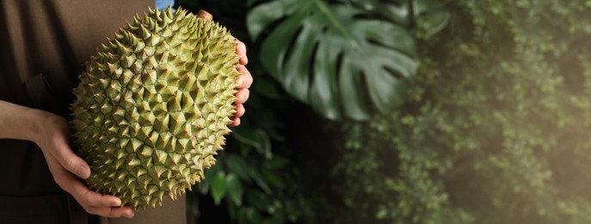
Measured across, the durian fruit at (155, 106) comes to 0.2 meters.
